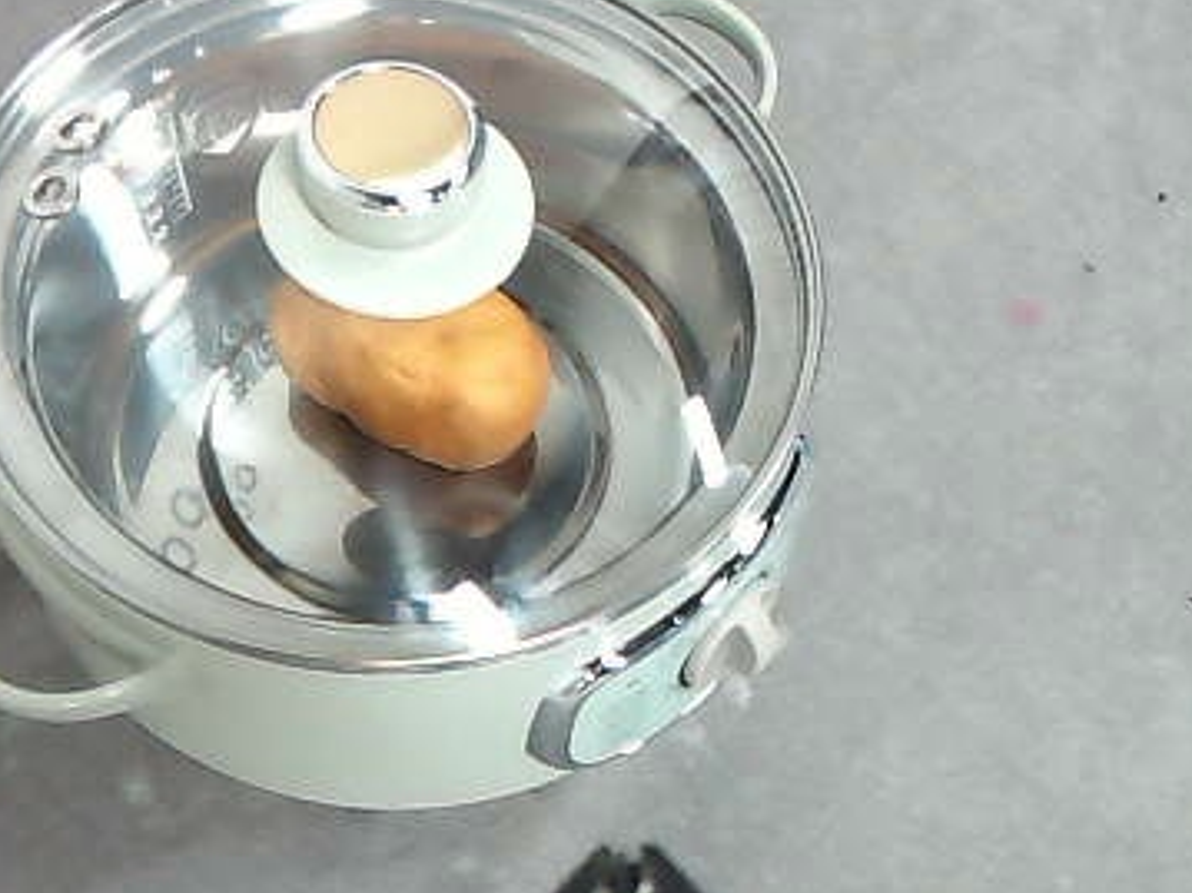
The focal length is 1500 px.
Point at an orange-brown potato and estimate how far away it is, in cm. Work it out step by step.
Position in the image: (413, 363)
Edge pixels: (292, 375), (550, 384)
Span in the image = sqrt((550 - 292)^2 + (384 - 375)^2) = 258 px
Actual span: about 8.4 cm
Distance = focal length * actual span / span in the image = 1500 * 8.4 / 258 = 48.8 cm
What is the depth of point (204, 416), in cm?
50.8
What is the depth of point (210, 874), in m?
0.481
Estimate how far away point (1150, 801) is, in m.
0.521
